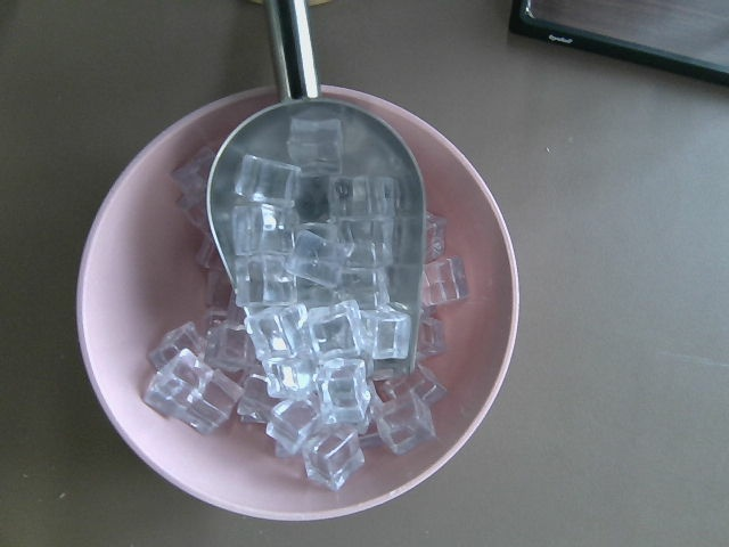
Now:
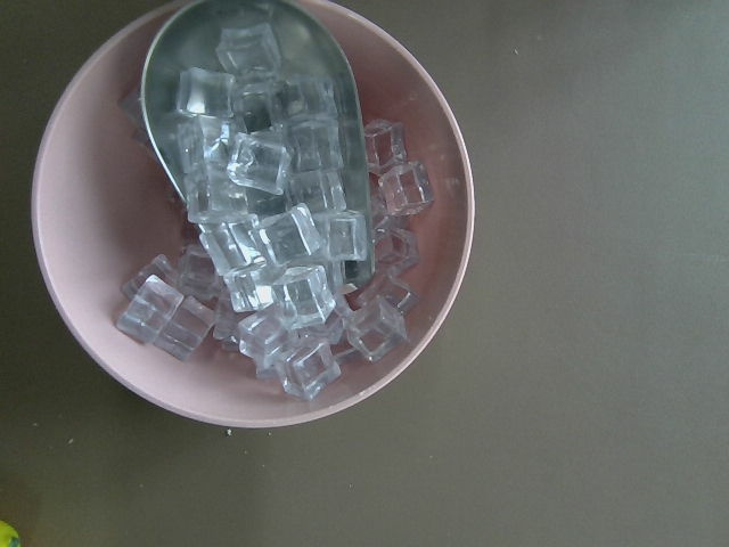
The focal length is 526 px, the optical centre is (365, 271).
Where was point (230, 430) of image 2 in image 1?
hidden
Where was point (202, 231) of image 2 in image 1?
[247, 316]
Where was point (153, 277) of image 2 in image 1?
[185, 351]
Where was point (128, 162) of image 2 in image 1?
[167, 225]
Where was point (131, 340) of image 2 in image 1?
[156, 413]
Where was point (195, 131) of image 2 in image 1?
[254, 217]
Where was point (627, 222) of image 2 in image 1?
[631, 322]
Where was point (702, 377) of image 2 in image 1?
[683, 473]
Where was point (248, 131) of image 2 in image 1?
[306, 220]
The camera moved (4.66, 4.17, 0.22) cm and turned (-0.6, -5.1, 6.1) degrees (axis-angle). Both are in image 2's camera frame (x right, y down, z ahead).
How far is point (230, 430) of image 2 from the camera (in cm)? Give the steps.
Same point in image 1: hidden, so can't triangulate
Estimated depth: about 33.5 cm
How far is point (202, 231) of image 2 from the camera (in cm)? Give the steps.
Same point in image 1: (247, 316)
Lens distortion: small
Corrected for the turn = (247, 316) rotated by (0.6, 5.1, -6.1) degrees = (300, 319)
Parallax in x = 300 - 202 = 98 px
Pixels from centre = 300 - 365 = -65 px
Depth = (focal length * move right - pixels from centre * move ahead) / parallax = (526 * 4.66 - (-65) * 0.22) / 98 = (2451.16 - (-14.3)) / 98 = 2465.46 / 98 = 25.2 cm
